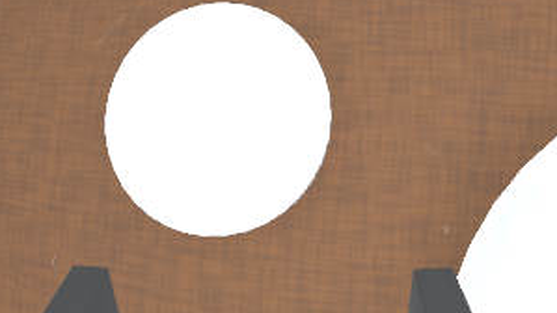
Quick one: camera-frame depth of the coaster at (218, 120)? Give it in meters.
0.204

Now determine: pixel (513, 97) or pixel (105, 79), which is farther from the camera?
pixel (105, 79)

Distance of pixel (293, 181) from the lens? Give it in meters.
0.197

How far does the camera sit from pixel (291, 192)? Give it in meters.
0.196

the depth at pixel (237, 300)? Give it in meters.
0.200

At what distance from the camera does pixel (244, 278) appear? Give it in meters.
0.201

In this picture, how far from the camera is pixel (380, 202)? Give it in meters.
0.194

